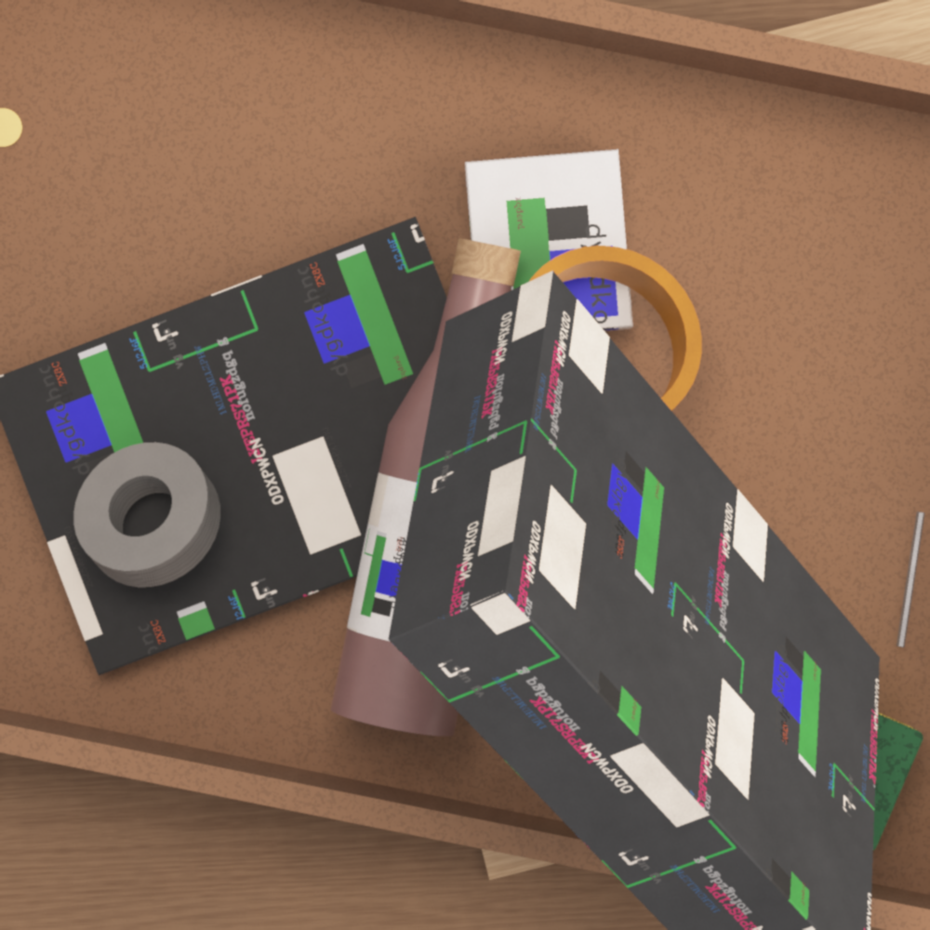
Along the camera's viewing axis, the box @ (635, 631) is 1.39 meters out.
Along the camera's viewing axis, the book @ (252, 420) is 1.64 meters out.
The picture puts point (752, 150) at a depth of 1.65 meters.
How much farther point (672, 267) is than point (715, 763) from the camera: 0.25 meters.
The range from the camera to point (98, 609) is 1.64 meters.
